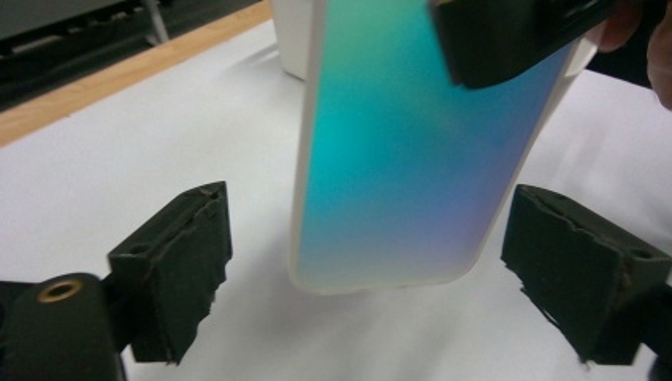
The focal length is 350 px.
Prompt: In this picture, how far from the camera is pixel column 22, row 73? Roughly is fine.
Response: Approximately 152 centimeters

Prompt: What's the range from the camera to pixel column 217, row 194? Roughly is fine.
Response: Approximately 9 centimeters

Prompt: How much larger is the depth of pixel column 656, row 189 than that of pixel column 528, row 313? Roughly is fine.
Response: Approximately 7 centimeters

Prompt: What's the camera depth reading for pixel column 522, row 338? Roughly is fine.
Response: Approximately 20 centimeters

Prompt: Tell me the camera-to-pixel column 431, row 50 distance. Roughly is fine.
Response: Approximately 9 centimeters

